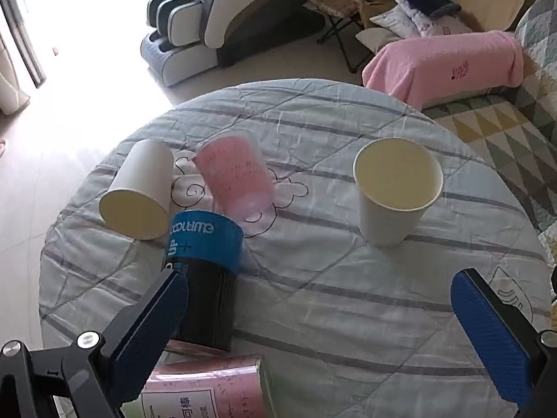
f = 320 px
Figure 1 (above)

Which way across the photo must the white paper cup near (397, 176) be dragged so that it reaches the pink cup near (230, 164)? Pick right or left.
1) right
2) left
2) left
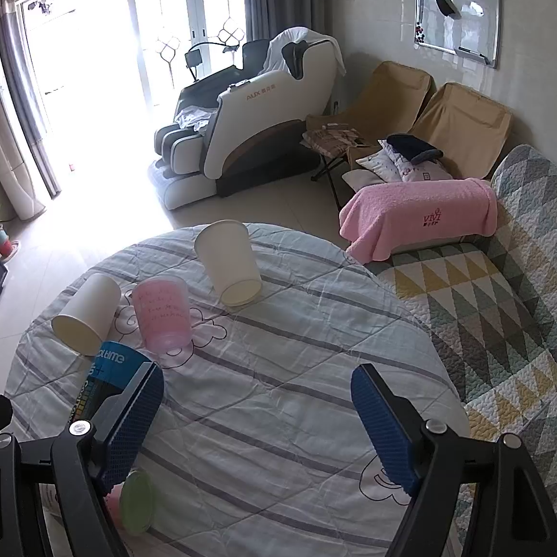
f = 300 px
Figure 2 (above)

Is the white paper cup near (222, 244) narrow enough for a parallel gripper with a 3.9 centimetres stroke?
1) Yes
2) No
2) No
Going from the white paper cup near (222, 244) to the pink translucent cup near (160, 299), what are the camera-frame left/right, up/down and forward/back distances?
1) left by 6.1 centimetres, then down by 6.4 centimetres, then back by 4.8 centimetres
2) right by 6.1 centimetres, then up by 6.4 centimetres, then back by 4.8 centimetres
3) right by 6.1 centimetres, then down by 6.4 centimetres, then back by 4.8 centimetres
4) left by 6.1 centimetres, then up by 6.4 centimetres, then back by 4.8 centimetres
1) left by 6.1 centimetres, then down by 6.4 centimetres, then back by 4.8 centimetres
